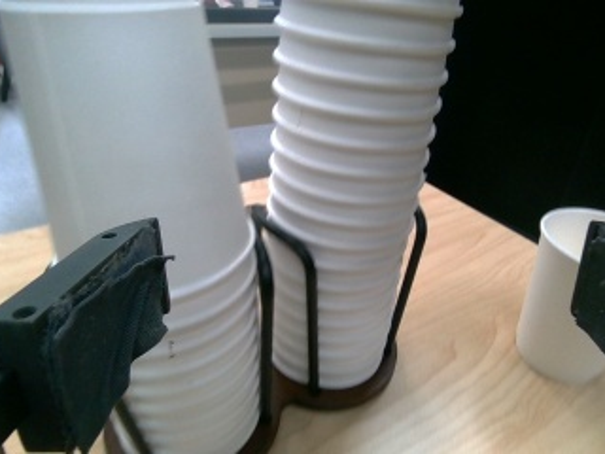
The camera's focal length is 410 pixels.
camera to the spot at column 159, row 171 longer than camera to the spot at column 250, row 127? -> no
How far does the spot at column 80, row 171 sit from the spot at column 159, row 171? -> approximately 25 millimetres
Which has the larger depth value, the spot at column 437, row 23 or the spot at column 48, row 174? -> the spot at column 437, row 23
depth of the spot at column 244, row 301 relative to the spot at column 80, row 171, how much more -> approximately 54 millimetres
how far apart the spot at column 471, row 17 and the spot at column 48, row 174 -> approximately 1327 millimetres
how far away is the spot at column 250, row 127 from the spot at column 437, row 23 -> approximately 1732 millimetres
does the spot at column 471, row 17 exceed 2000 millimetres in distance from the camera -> no
